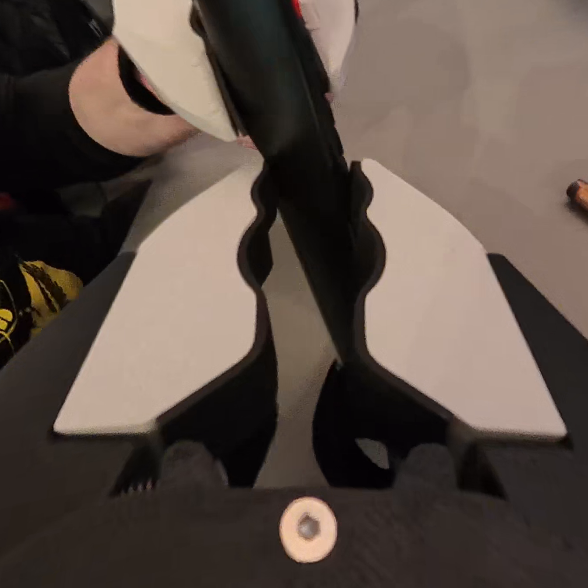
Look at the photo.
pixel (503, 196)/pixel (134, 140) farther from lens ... pixel (134, 140)
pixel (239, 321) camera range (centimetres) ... 8
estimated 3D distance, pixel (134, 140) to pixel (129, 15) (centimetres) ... 22
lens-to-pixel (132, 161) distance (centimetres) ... 38
